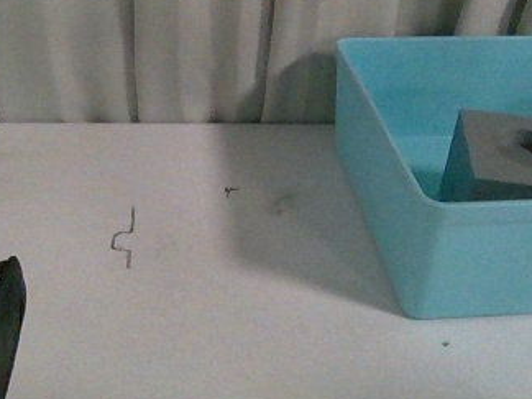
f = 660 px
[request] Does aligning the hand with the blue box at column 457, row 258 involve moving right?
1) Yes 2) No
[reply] 1
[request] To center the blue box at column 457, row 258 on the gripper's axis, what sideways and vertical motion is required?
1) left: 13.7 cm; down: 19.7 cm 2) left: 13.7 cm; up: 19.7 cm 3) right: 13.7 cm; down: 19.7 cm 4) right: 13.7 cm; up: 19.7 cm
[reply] 3
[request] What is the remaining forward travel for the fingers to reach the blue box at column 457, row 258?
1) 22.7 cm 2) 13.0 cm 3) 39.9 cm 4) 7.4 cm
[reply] 1
